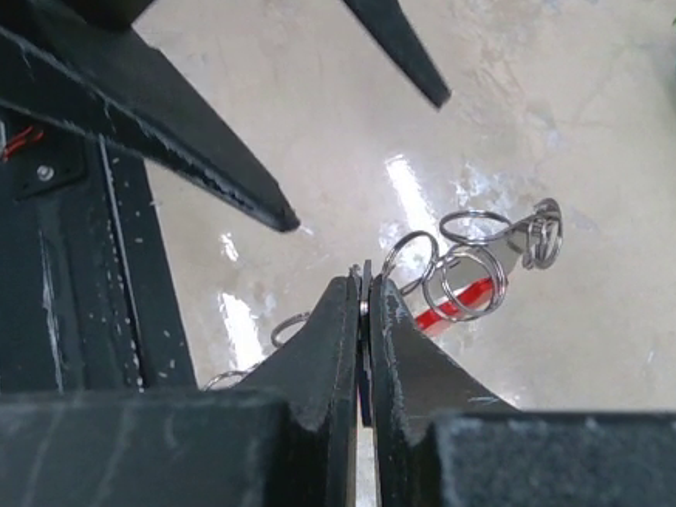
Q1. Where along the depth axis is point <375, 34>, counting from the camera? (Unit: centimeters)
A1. Maybe 13.3 cm.

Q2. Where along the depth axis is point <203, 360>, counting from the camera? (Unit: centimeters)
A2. Maybe 49.1 cm.

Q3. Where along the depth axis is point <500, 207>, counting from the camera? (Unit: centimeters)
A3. Maybe 49.5 cm.

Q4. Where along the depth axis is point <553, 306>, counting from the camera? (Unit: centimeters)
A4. Maybe 45.9 cm.

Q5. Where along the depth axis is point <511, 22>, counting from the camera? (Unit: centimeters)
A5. Maybe 56.1 cm.

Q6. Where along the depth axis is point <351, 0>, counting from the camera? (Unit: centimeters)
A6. Maybe 12.8 cm.

